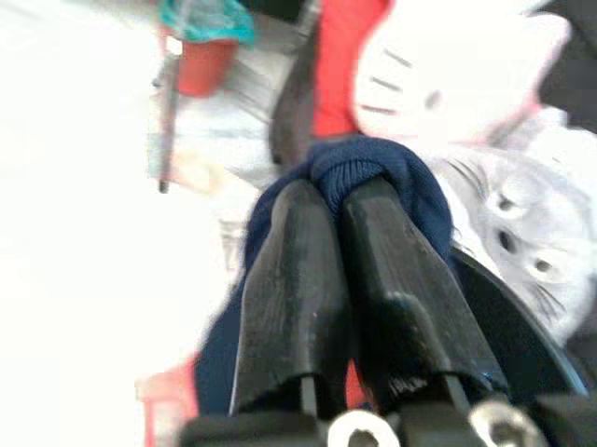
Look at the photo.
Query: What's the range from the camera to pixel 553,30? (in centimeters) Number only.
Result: 76.2
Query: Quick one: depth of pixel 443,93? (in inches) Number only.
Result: 27.8
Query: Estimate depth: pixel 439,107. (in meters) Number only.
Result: 0.715
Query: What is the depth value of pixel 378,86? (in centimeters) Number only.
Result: 71.2
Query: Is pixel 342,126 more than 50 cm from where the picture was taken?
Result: yes
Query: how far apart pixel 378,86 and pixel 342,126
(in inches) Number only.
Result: 5.4
